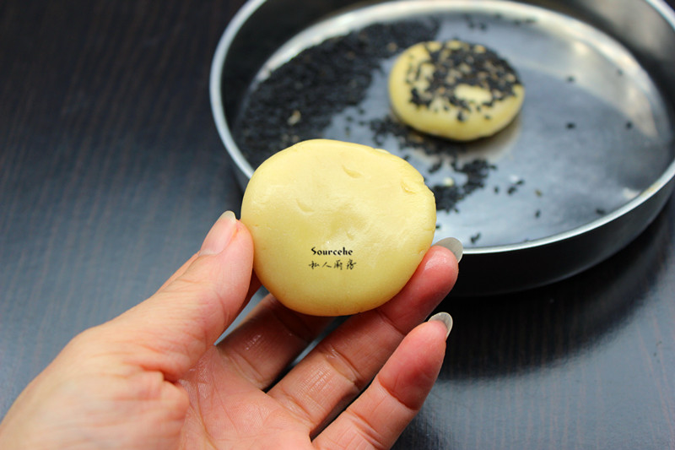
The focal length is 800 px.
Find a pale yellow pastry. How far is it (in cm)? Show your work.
Location: (337, 225)
Edges: (248, 229), (435, 222)
Apparent span = √((435 − 248)² + (229 − 222)²) = 187 px
True span ≈ 6.2 cm
Depth = focal length × true span / apparent span = 800 × 6.2 / 187 = 26.5 cm
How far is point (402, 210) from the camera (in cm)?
26.5
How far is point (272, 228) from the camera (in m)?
0.263
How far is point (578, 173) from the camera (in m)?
0.365
